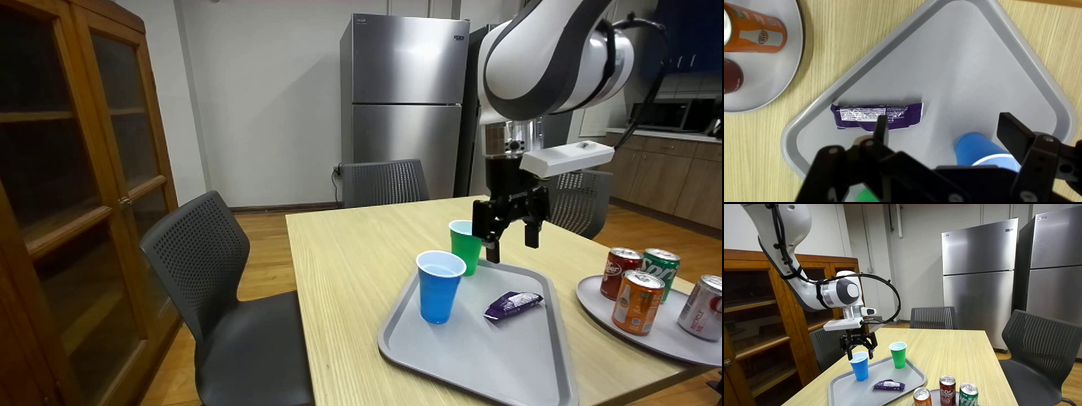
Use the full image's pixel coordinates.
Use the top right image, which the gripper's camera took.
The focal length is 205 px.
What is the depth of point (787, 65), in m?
0.322
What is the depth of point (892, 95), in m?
0.332
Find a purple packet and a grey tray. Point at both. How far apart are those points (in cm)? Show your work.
Purple packet: at (875, 110), depth ≈ 31.9 cm
Grey tray: at (975, 70), depth ≈ 31.9 cm
Offset in the image plane ≈ 16.8 cm
Depth offset = 31.9 - 31.9 = 0.0 cm
Total distance = √(offset in the image plane² + depth offset²) = √(16.8² + 0.0²) = 16.8 cm
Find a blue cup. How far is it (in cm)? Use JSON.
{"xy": [977, 151], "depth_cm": 26.4}
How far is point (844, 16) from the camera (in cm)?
31.1
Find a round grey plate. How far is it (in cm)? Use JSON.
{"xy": [768, 73], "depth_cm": 32.9}
